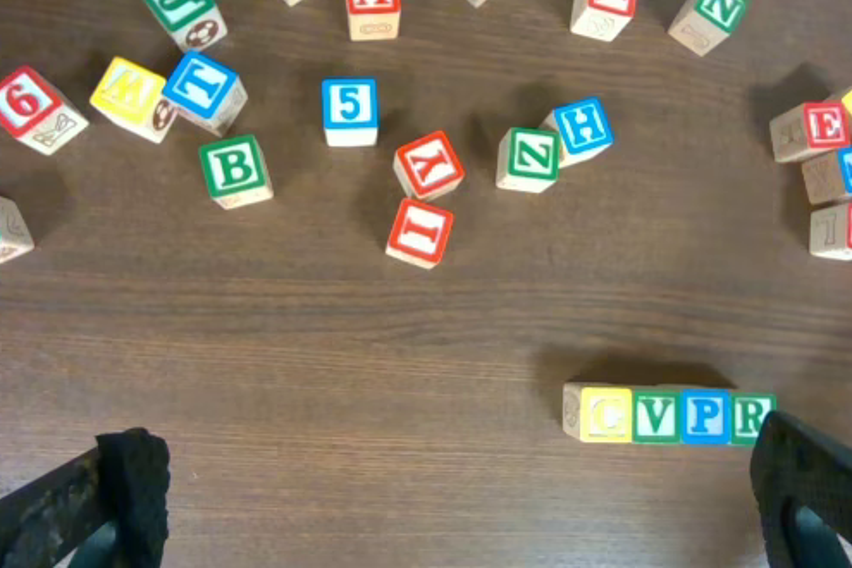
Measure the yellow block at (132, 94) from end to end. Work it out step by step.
True size ≈ 3.0 cm
Opposite edges: (103, 79), (154, 105)
Size in pixels = √((154 - 103)² + (105 - 79)²) = 57 px
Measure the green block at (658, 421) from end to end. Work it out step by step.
True size ≈ 3.0 cm
Opposite edges: (658, 389), (658, 443)
Size in pixels = 443 - 389 = 54 px
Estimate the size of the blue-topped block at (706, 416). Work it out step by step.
True size ≈ 3.1 cm
Opposite edges: (706, 389), (706, 444)
Size in pixels = 444 - 389 = 55 px
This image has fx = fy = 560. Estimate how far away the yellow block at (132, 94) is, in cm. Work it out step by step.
Depth = focal length × true size / size in pixels = 560 × 3.0 / 57 = 29.5 cm
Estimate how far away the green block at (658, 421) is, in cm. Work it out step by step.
Depth = focal length × true size / size in pixels = 560 × 3.0 / 54 = 31.1 cm
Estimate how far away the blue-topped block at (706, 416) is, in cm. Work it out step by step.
Depth = focal length × true size / size in pixels = 560 × 3.1 / 55 = 31.6 cm
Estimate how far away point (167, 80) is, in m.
0.303
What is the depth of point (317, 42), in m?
0.348
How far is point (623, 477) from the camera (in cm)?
34.3
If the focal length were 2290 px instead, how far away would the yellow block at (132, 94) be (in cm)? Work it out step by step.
Depth = focal length × true size / size in pixels = 2290 × 3.0 / 57 = 120.5 cm
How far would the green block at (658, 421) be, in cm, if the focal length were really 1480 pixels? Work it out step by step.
Depth = focal length × true size / size in pixels = 1480 × 3.0 / 54 = 82.2 cm
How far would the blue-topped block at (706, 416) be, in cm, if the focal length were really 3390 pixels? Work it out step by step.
Depth = focal length × true size / size in pixels = 3390 × 3.1 / 55 = 191.1 cm
